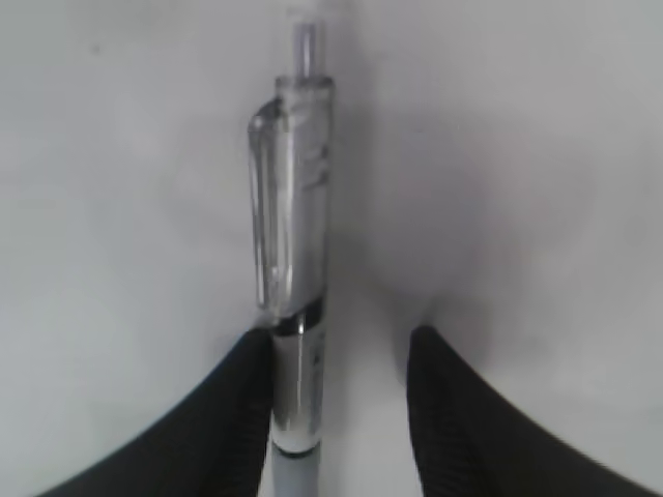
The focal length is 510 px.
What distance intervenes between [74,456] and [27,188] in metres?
0.073

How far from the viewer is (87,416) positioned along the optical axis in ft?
0.422

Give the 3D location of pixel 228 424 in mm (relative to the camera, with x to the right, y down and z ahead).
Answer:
(-16, 30, 79)

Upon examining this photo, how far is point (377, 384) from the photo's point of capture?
0.122 metres

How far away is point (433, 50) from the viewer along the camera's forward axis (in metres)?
0.094

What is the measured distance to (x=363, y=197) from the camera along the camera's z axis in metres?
0.104

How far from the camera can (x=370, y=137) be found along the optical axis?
0.328 ft

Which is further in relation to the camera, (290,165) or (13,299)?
(13,299)

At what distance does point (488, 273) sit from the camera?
0.110 meters

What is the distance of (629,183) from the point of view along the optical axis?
0.102 metres

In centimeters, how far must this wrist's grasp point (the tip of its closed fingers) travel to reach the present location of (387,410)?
1.7

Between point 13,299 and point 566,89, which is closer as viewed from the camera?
point 566,89

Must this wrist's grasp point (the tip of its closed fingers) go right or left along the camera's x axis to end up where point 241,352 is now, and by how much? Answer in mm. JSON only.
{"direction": "left", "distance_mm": 21}

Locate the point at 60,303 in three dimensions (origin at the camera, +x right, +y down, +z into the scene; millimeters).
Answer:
(-61, 16, 116)

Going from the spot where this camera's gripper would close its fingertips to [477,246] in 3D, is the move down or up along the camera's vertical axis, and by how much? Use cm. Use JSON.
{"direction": "up", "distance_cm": 2.8}

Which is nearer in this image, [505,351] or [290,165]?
[290,165]

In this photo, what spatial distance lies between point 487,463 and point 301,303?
4.7 centimetres

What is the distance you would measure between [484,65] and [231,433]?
3.04 inches

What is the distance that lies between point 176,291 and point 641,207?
9.9cm

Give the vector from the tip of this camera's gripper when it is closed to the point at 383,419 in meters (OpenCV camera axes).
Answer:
(0.010, 0.015, 0.005)

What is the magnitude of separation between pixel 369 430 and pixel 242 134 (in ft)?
0.257

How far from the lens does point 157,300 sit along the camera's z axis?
11.5 cm

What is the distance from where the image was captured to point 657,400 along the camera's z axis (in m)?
0.121

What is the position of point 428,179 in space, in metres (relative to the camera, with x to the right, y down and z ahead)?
(0.019, -0.010, 0.103)

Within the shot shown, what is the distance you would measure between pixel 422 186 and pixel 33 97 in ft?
0.255
